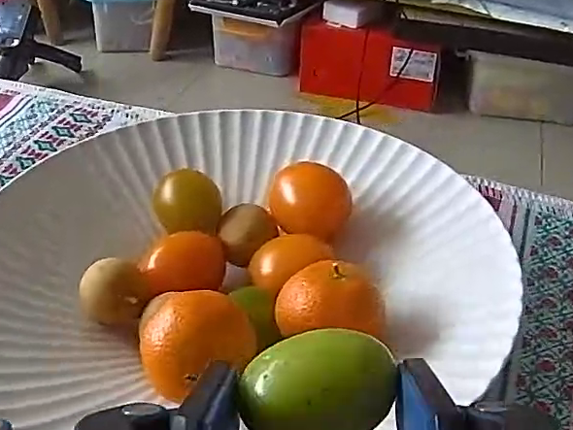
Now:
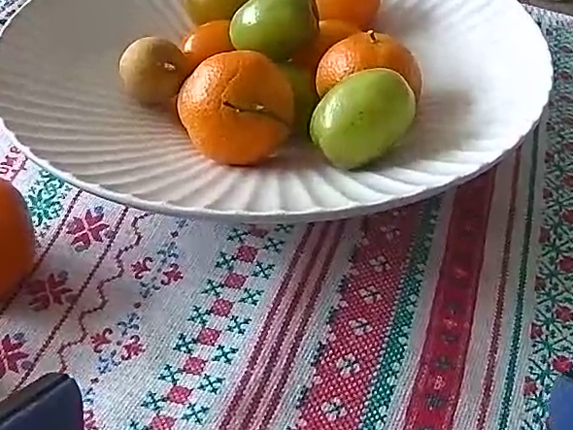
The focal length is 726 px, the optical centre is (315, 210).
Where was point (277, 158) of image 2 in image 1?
hidden
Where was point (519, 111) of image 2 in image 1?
[483, 355]
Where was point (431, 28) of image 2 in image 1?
[403, 240]
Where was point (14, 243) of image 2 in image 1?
out of view
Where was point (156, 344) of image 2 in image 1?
out of view
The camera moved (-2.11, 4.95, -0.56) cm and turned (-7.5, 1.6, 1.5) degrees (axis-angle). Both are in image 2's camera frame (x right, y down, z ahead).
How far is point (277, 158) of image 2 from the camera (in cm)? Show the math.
Match in image 1: hidden, so can't triangulate
Depth by eye ≈ 24.3 cm
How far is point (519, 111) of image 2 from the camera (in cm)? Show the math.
Match in image 1: (483, 355)
Lens distortion: too large to triangulate
Depth by eye ≈ 23.2 cm
